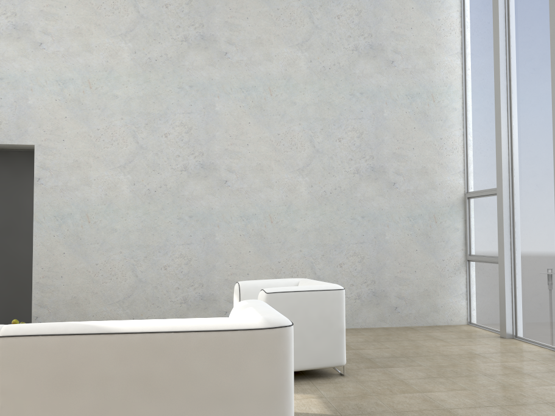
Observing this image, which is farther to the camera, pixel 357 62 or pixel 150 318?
pixel 357 62

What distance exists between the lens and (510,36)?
5.91m

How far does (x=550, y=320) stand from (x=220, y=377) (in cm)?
406

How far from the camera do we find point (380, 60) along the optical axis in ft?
21.8

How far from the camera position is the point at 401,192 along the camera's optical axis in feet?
21.6

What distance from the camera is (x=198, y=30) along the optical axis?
20.5 feet

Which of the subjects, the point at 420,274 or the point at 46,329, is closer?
the point at 46,329

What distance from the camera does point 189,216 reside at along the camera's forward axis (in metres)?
6.13

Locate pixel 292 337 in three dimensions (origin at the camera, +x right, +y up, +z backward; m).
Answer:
(0.07, -0.61, -2.53)

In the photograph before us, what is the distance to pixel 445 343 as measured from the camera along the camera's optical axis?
18.1 feet

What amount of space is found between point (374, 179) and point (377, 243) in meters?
0.78

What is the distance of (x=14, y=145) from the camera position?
233 inches

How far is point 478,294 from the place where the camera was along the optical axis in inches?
256

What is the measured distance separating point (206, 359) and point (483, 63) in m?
5.42

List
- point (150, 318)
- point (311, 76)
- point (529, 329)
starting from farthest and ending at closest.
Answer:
point (311, 76)
point (150, 318)
point (529, 329)

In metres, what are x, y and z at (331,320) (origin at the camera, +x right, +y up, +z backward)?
(0.42, -0.86, -4.15)

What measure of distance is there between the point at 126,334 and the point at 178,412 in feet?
1.36

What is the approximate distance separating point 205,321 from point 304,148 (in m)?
4.17

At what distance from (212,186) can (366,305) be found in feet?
7.55

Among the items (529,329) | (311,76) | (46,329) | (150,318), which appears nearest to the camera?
(46,329)

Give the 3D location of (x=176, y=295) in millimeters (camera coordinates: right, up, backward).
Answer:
(-1131, -987, -6055)

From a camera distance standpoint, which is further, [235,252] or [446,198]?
[446,198]

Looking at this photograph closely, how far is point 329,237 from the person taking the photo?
6409 mm
